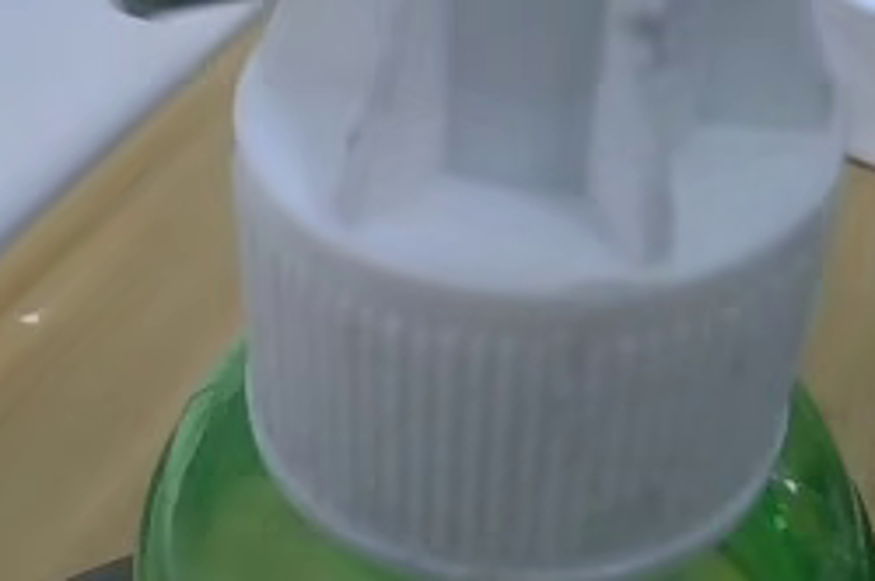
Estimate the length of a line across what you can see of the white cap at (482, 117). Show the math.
Physical size: about 2.5 cm
Opposite edges: (239, 117), (834, 117)
Size in pixels = 834 - 239 = 595 px
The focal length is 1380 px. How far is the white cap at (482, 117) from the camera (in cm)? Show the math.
Distance from the camera = focal length * physical size / size in pixels = 1380 * 2.5 / 595 = 5.8 cm
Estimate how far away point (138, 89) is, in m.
0.33
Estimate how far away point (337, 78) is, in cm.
5.7
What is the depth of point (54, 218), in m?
0.29
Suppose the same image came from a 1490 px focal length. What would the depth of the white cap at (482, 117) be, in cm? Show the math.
Distance from the camera = focal length * physical size / size in pixels = 1490 * 2.5 / 595 = 6.3 cm
